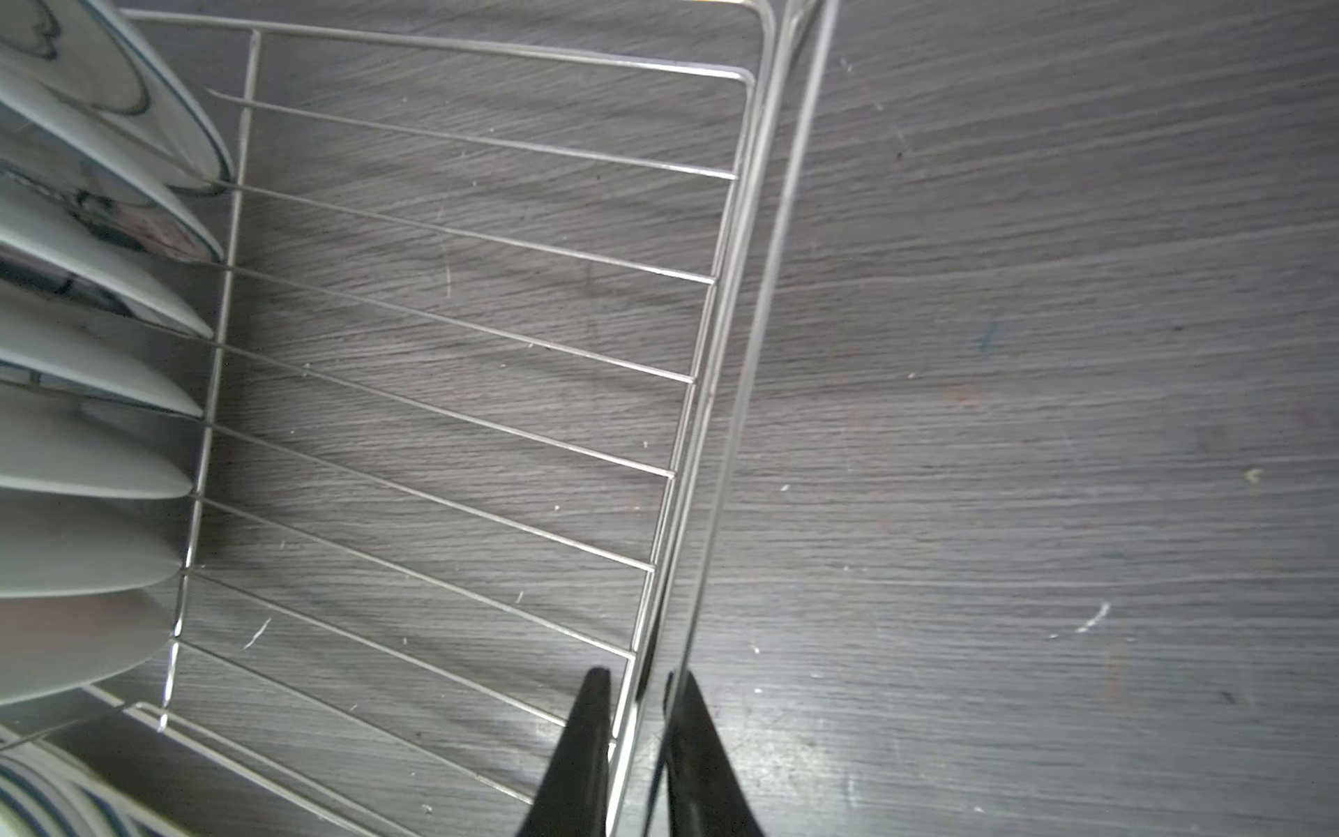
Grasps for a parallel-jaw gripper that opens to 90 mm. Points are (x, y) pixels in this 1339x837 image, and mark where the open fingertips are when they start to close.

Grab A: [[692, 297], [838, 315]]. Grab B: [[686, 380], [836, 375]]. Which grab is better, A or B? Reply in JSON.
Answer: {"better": "A", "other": "misses"}

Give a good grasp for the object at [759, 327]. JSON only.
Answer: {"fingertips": [[725, 309], [799, 322]]}

